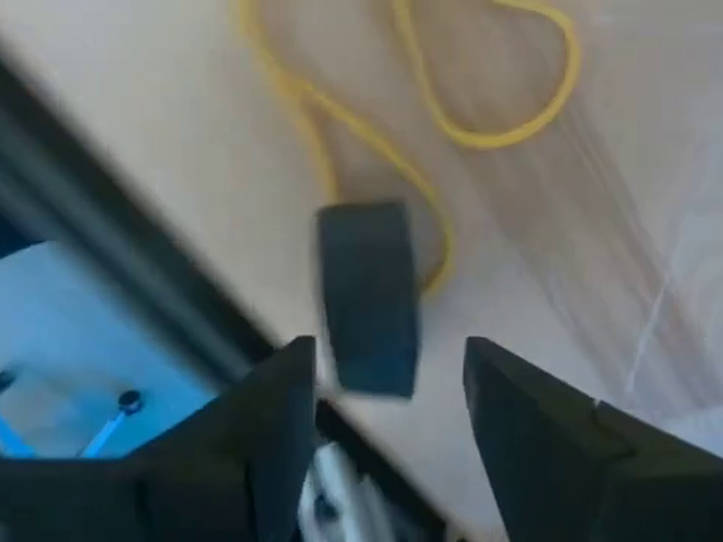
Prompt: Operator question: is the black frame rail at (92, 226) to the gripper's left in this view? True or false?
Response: True.

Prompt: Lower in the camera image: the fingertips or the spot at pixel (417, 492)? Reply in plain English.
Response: The spot at pixel (417, 492) is lower in the camera image.

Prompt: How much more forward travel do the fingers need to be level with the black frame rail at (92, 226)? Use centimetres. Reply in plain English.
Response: Depth-wise, along the approach, the black frame rail at (92, 226) lies in front of the fingers by 1.7 cm.

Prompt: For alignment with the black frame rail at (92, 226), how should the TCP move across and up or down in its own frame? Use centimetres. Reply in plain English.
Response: To center the black frame rail at (92, 226) on the tool axis, the gripper moves 7.2 cm left and 2.3 cm up.

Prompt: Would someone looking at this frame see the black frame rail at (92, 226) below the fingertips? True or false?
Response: False.

